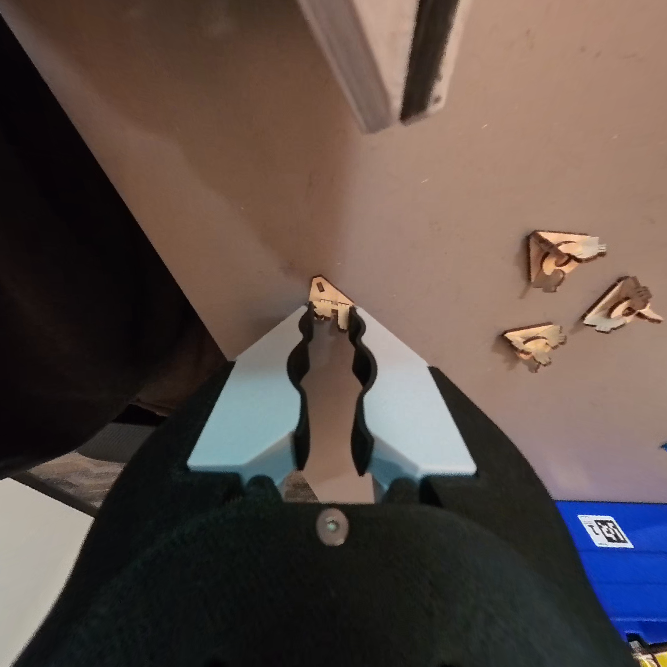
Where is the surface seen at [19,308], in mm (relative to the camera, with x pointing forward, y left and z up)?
(132, 149, 12)

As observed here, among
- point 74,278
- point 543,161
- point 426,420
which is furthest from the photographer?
point 74,278

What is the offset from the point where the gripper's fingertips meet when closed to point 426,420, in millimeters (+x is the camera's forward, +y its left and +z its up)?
(-78, -25, -38)

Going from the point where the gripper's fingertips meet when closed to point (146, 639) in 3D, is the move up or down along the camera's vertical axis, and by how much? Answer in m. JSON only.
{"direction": "down", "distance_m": 0.056}

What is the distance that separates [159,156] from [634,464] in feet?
1.50

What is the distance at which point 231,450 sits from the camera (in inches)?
2.62

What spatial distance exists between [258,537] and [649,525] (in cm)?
49.2

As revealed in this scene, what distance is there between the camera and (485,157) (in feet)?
0.39

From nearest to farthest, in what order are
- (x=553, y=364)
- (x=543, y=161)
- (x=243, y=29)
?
(x=243, y=29) < (x=543, y=161) < (x=553, y=364)

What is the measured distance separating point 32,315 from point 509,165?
233mm

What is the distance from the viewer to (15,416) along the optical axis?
0.16 metres

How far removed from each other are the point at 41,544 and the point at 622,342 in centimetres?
298.9

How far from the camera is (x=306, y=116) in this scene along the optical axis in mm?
110

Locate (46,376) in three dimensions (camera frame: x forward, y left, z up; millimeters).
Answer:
(156, 161, -24)

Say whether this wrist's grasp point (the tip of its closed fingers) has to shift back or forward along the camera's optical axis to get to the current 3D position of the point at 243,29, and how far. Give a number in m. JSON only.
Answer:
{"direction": "back", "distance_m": 0.057}

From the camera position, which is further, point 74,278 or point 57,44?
point 74,278

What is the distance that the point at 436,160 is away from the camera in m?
0.12

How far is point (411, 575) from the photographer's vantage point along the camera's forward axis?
0.145 ft

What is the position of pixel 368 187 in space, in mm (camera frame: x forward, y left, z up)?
(126, -16, 66)

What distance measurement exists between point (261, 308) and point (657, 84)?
7.49 inches

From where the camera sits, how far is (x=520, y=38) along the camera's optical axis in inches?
3.78

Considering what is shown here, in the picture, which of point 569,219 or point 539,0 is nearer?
point 539,0

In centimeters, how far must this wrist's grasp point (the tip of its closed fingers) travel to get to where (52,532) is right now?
292.3

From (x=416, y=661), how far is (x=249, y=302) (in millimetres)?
155

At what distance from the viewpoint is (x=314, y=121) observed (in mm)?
111

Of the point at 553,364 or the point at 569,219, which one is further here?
the point at 553,364

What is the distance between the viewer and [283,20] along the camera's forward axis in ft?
0.31
